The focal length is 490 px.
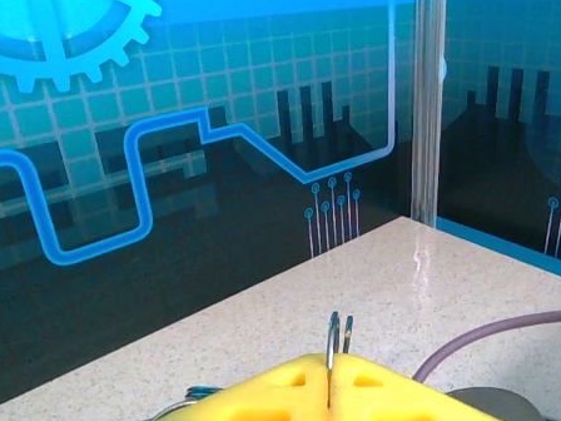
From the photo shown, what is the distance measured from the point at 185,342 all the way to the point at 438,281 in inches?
15.33

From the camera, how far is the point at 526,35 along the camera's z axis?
0.718m

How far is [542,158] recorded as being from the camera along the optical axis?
75.8cm

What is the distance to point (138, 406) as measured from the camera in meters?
0.579

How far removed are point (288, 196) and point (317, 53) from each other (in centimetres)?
22.7

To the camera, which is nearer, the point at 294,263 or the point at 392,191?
the point at 294,263

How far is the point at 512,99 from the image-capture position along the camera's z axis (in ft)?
2.523

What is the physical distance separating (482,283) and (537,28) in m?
0.399

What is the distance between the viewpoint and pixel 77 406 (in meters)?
0.591

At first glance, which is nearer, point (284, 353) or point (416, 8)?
point (284, 353)

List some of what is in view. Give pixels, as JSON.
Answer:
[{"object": "thin silvery wire ring", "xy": [332, 335]}]

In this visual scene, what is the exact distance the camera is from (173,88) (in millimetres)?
631

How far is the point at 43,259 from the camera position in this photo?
1.951 ft

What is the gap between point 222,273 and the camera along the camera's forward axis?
2.461 feet

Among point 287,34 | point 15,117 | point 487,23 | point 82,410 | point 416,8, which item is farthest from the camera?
point 416,8

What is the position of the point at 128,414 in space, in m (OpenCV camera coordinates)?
(-0.172, 0.231, 0.571)

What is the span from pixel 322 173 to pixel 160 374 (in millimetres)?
394

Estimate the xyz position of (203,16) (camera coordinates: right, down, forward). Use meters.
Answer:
(-0.098, -0.247, 0.627)
